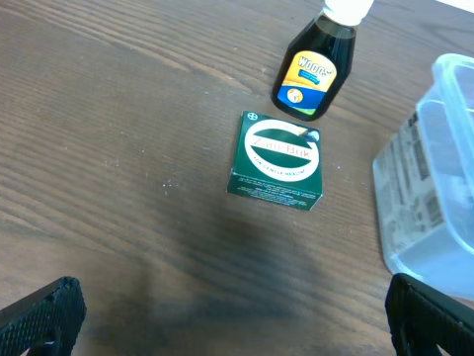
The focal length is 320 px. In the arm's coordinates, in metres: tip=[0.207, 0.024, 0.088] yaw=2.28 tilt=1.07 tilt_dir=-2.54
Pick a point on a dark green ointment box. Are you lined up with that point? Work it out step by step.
Dark green ointment box: pixel (276, 167)
Spot straight below the gripper: (188, 341)
Offset right in the picture ≈ 0.050 m
Offset up in the picture ≈ 0.107 m
Picture right, in the arm's axes = (cos(yaw), sin(yaw)) = (cos(2.28), sin(2.28)) = (-0.651, 0.759)
Picture up, in the arm's axes = (-sin(yaw), cos(yaw)) = (-0.759, -0.651)
Move = offset right × picture right + offset up × picture up = 0.050 × (-0.651, 0.759) + 0.107 × (-0.759, -0.651) = (-0.114, -0.032) m
Goal = tip + move = (0.207, 0.024) + (-0.114, -0.032) = (0.093, -0.008) m
Length of the move = √((-0.114)² + (-0.032)²) = 0.118 m
Lined up (within 0.02 m)? 0.118 ≥ 0.02, so no
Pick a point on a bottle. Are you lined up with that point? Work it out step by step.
Bottle: pixel (314, 72)
Spot straight below the gripper: (188, 341)
Offset right in the picture ≈ 0.079 m
Offset up in the picture ≈ 0.186 m
Picture right, in the arm's axes = (cos(yaw), sin(yaw)) = (cos(2.28), sin(2.28)) = (-0.651, 0.759)
Picture up, in the arm's axes = (-sin(yaw), cos(yaw)) = (-0.759, -0.651)
Move = offset right × picture right + offset up × picture up = 0.079 × (-0.651, 0.759) + 0.186 × (-0.759, -0.651) = (-0.193, -0.061) m
Goal = tip + move = (0.207, 0.024) + (-0.193, -0.061) = (0.014, -0.037) m
Length of the move = √((-0.193)² + (-0.061)²) = 0.202 m
Lined up (within 0.02 m)? 0.202 ≥ 0.02, so no
